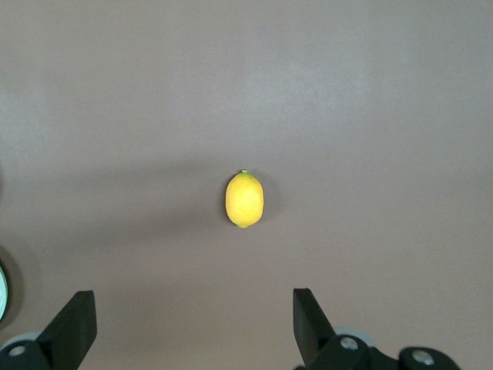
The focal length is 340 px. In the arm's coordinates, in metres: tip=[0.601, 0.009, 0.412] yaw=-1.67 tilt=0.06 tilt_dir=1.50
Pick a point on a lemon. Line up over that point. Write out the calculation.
Lemon: at (245, 191)
Spot straight below the gripper: (222, 178)
Gap right in the picture ~ 0.037 m
Gap up in the picture ~ -0.014 m
Picture right, in the arm's axes = (cos(yaw), sin(yaw)) = (cos(-1.67), sin(-1.67)) = (-0.099, -0.995)
Picture up, in the arm's axes = (-sin(yaw), cos(yaw)) = (0.995, -0.099)
Move = gap right * picture right + gap up * picture up = 0.037 * (-0.099, -0.995) + (-0.014) * (0.995, -0.099) = (-0.018, -0.035) m
Goal = tip + move = (0.601, 0.009) + (-0.018, -0.035) = (0.583, -0.026) m
Length of the move = sqrt((-0.018)**2 + (-0.035)**2) = 0.039 m
Lined up before moving (within 0.02 m)? 0.039 >= 0.02, so no
